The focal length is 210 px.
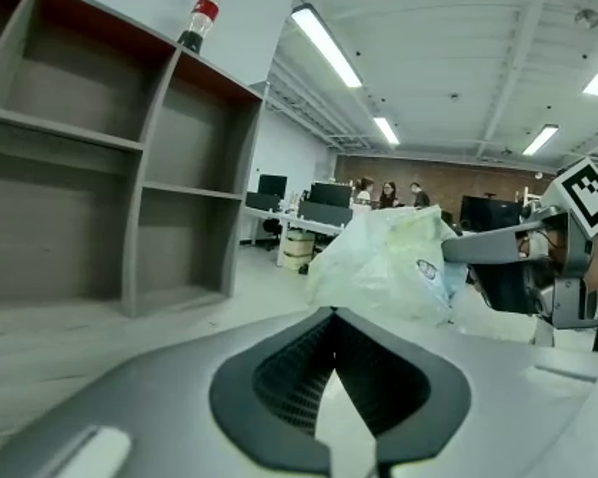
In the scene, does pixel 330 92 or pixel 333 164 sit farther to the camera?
pixel 333 164

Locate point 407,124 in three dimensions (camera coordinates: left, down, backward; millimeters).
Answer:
(-2055, -2172, -3417)

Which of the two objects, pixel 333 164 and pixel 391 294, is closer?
pixel 391 294

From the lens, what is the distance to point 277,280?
2710 millimetres

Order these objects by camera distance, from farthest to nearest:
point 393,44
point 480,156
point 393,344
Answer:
point 480,156
point 393,44
point 393,344

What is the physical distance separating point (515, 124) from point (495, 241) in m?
4.214

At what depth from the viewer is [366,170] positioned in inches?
182.04

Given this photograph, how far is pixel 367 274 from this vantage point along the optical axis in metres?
0.163

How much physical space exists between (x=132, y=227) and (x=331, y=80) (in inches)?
131.24

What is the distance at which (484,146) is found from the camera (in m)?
2.936

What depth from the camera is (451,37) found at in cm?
121.8

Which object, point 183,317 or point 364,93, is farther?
point 364,93

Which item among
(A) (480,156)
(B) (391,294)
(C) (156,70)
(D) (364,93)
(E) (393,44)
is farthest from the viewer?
(A) (480,156)

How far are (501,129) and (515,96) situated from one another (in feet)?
3.574

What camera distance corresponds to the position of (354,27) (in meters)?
1.529

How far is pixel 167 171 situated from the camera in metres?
0.500

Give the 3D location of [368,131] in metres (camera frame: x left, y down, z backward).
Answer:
(-1.450, -2.260, -4.024)

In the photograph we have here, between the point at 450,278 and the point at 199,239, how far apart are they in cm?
62.6

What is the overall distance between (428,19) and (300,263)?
333.9 cm

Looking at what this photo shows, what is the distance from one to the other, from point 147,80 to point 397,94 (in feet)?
11.042

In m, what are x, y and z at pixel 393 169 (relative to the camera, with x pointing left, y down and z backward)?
(-2.080, -1.533, -4.304)

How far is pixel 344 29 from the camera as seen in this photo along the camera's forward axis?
5.196 ft

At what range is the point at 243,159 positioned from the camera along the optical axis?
22.06 inches
